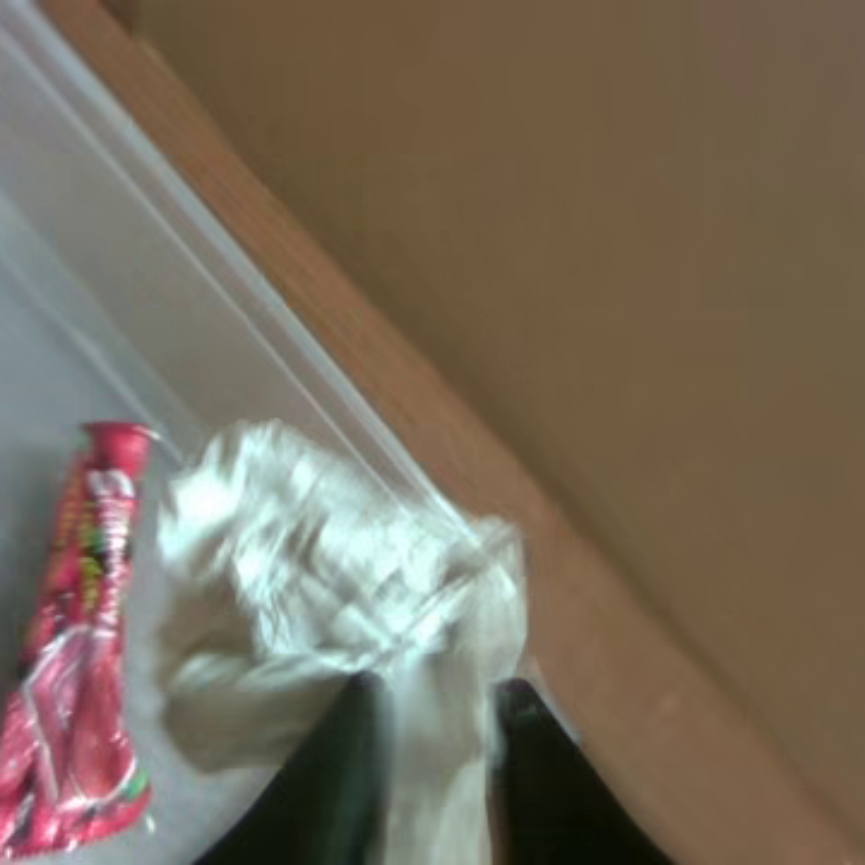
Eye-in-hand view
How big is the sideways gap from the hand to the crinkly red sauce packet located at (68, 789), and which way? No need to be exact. left: 12 cm
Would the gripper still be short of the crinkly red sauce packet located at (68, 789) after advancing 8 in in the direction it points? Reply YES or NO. NO
